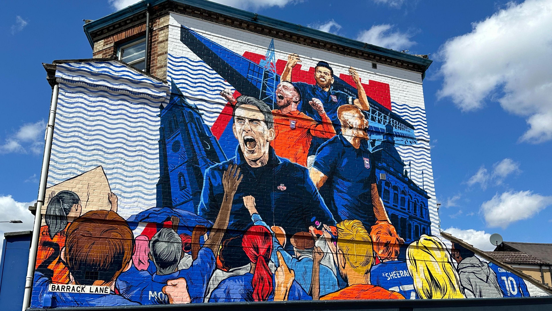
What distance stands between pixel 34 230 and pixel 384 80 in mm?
11414

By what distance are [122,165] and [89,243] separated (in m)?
2.02

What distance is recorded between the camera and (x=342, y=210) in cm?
1295

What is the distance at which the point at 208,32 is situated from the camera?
12.9 metres

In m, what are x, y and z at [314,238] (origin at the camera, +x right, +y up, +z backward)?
(1.08, -2.31, -12.31)

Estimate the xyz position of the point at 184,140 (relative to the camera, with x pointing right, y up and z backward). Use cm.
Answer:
(-241, 41, -1162)

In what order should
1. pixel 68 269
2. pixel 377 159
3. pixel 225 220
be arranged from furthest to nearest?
pixel 377 159
pixel 225 220
pixel 68 269

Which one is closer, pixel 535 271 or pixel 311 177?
pixel 311 177

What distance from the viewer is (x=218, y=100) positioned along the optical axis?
40.5 ft

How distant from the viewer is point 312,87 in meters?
13.9

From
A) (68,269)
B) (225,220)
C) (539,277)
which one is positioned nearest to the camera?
(68,269)

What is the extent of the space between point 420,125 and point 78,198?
11061 millimetres

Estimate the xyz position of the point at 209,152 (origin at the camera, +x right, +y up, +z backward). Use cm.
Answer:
(-178, 7, -1181)

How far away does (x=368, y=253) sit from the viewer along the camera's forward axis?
1281 cm

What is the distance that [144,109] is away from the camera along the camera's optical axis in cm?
1148

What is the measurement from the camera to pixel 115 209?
10.5 m

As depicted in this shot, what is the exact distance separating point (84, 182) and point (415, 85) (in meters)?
11.4

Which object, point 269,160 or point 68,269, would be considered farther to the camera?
point 269,160

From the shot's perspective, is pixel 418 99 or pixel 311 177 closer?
pixel 311 177

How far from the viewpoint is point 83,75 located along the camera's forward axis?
11008 millimetres

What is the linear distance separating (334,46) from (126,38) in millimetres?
6563

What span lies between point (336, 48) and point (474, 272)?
27.7 ft

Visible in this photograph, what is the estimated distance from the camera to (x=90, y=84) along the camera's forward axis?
36.2ft
